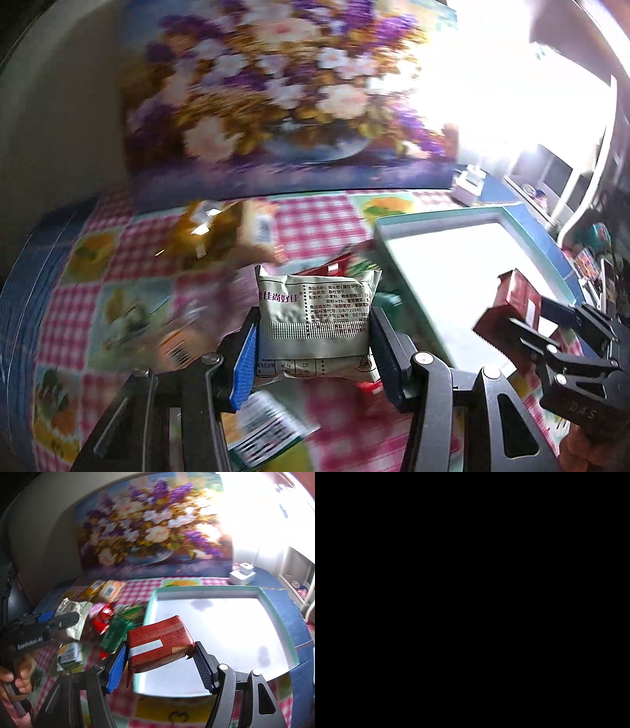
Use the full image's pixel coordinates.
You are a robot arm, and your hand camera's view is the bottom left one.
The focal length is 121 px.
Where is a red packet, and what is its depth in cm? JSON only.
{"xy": [159, 641], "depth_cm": 10.6}
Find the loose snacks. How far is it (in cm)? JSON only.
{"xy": [106, 618], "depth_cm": 22.5}
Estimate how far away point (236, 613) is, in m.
0.23
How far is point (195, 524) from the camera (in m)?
0.29
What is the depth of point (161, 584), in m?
0.37
